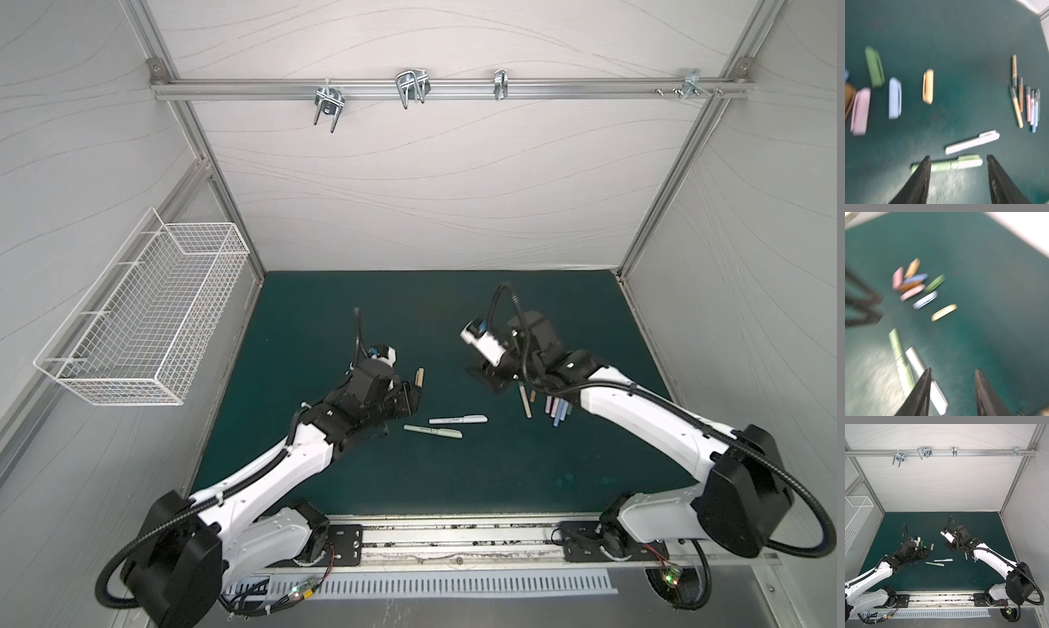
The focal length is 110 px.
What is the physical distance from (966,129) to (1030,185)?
24.9 centimetres

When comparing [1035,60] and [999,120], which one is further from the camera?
[1035,60]

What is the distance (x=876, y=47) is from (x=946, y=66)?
5.08 inches

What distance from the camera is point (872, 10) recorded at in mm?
214

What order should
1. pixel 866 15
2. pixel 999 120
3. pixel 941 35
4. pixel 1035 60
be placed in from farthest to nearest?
pixel 1035 60, pixel 999 120, pixel 941 35, pixel 866 15

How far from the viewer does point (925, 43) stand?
0.245 m

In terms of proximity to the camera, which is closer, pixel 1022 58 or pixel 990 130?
pixel 990 130

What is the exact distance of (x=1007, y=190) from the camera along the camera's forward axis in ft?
0.205

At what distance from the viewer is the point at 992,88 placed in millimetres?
306

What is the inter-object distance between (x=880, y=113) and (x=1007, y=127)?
0.972 ft

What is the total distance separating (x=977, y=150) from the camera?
0.822 ft

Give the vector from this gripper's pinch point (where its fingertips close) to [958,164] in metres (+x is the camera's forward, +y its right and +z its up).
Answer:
(0.119, 0.014, -0.060)

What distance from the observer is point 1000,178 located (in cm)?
7.0

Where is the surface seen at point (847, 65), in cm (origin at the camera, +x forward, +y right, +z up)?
(18.5, -14.7, 5.1)

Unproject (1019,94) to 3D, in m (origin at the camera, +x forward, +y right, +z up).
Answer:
(0.344, 0.233, 0.021)

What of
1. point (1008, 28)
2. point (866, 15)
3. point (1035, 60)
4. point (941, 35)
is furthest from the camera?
point (1035, 60)

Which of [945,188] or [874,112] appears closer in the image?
[874,112]

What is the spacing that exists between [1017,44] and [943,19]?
0.309m

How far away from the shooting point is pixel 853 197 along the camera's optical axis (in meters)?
0.164

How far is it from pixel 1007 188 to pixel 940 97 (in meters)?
0.187

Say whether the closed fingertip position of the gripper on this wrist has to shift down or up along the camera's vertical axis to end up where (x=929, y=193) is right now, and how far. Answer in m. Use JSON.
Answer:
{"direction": "down", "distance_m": 0.094}

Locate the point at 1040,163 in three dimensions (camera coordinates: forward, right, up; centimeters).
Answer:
(33.1, 28.7, -17.7)

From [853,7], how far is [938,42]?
149 mm

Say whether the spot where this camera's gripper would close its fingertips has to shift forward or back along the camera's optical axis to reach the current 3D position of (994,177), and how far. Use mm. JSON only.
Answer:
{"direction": "back", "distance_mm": 21}

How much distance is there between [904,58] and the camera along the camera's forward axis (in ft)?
0.726

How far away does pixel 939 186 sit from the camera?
20.6 cm

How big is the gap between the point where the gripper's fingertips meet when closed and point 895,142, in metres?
0.132
